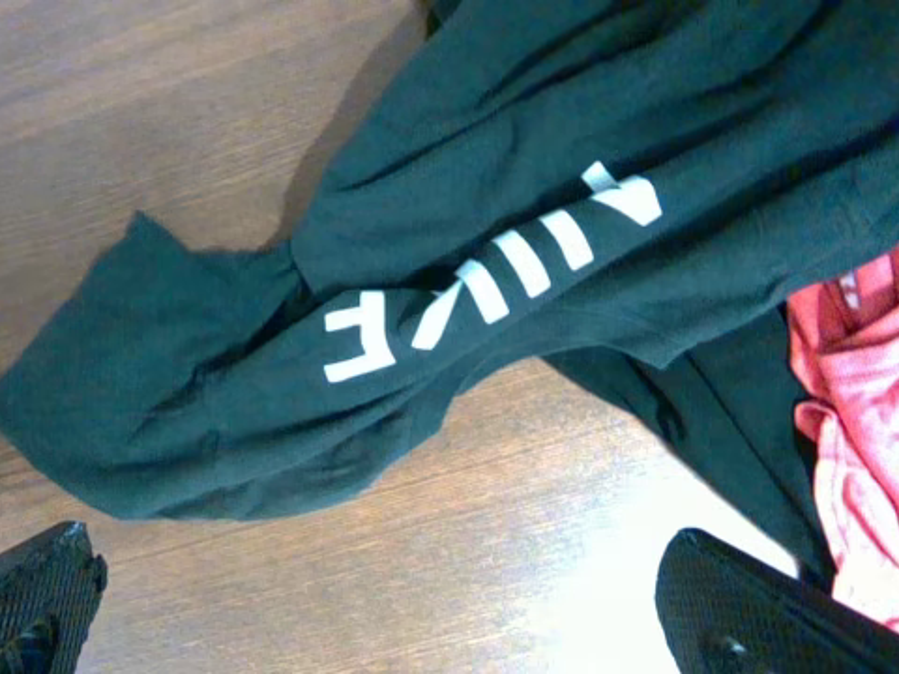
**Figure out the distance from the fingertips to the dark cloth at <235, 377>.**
13 inches.

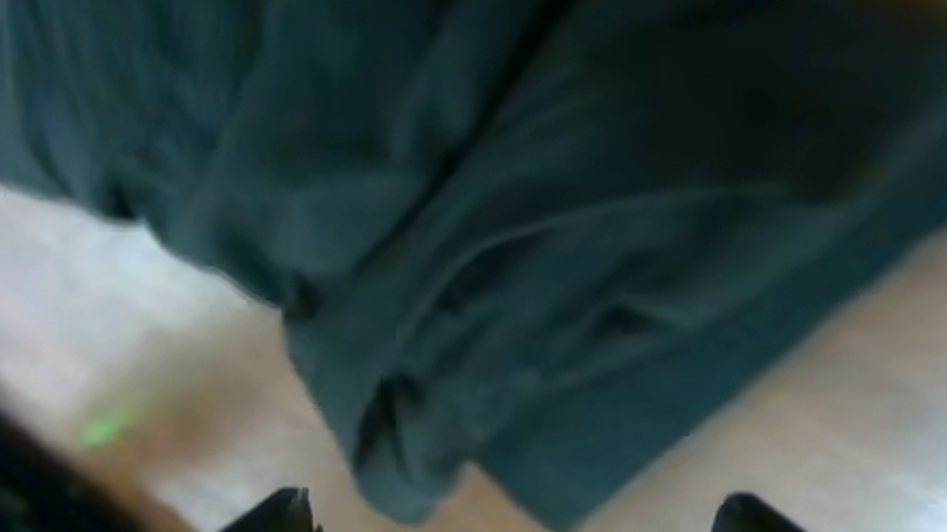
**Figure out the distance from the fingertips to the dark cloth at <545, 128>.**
4 inches.

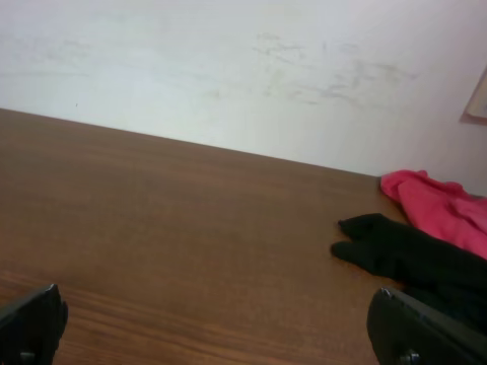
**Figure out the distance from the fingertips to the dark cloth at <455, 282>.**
14 inches.

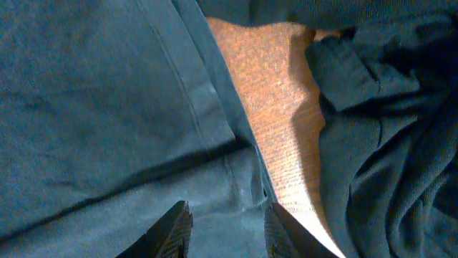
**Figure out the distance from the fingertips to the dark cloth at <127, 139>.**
5 inches.

